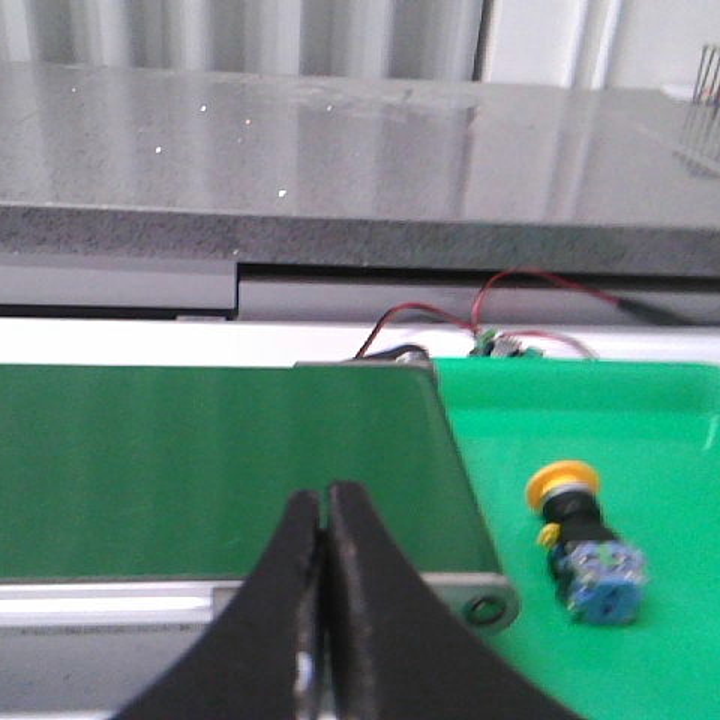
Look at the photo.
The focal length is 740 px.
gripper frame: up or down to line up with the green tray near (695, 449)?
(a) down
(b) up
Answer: a
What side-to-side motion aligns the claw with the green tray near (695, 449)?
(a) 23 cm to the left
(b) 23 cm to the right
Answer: b
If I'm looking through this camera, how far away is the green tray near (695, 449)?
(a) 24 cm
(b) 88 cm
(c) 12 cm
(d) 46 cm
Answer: d
